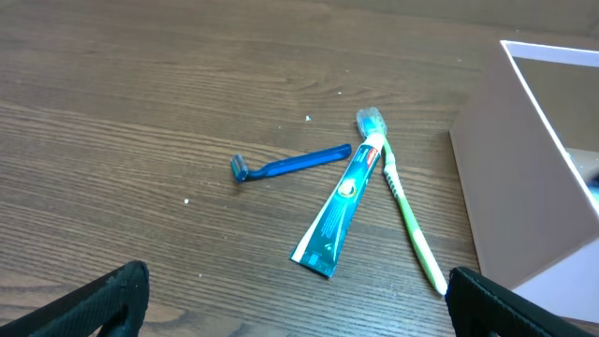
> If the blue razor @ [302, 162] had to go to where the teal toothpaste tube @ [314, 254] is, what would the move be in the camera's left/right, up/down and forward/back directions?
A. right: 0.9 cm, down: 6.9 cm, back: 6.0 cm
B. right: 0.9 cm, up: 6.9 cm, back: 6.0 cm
A
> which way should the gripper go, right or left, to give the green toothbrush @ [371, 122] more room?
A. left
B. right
A
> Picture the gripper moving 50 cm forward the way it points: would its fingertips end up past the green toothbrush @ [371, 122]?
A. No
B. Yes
B
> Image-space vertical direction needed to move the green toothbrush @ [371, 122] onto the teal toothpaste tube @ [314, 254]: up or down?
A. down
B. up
A
